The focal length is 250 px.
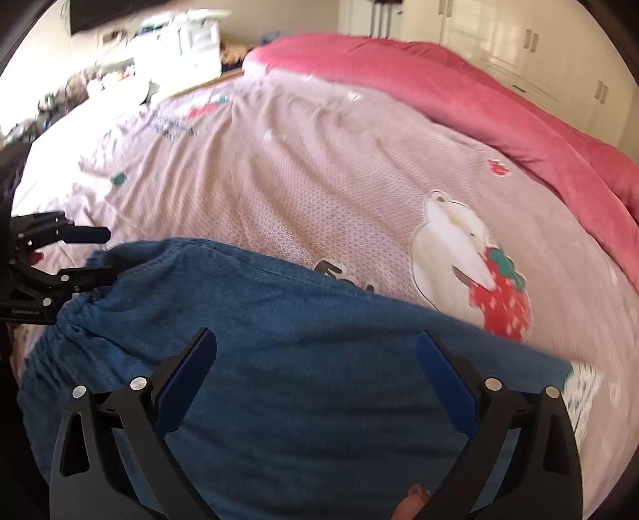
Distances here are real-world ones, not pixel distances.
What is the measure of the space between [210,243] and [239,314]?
2.41 inches

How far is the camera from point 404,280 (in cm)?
18.4

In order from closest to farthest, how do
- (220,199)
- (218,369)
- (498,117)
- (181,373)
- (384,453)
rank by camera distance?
(181,373) < (384,453) < (218,369) < (220,199) < (498,117)

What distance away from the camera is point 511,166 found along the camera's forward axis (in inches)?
11.58

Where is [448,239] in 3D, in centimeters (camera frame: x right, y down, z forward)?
(12.0, -1.9, 20.6)

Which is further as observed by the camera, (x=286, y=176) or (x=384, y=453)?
(x=286, y=176)

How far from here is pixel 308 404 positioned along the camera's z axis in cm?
12.4

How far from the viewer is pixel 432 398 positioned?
0.124 m

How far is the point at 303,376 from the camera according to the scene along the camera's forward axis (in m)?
0.134

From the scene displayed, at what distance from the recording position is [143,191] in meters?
0.251

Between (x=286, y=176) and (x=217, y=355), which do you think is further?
(x=286, y=176)

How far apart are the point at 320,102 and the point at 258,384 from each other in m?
0.445

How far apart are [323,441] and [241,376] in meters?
0.062

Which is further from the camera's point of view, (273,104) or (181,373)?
(273,104)

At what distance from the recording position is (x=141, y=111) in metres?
0.433

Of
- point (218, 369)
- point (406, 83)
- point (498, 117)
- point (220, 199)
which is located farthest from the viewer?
point (406, 83)

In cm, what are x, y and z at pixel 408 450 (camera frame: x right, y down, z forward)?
(5.3, 11.1, 10.5)

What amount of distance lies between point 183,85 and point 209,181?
1.374 m

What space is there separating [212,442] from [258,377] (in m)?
0.053

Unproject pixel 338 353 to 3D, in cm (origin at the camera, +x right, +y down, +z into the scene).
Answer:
(1.2, 5.7, 14.2)

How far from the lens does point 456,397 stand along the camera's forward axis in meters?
0.066

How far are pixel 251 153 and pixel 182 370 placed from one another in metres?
0.281

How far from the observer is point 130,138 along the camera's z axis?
0.351 metres
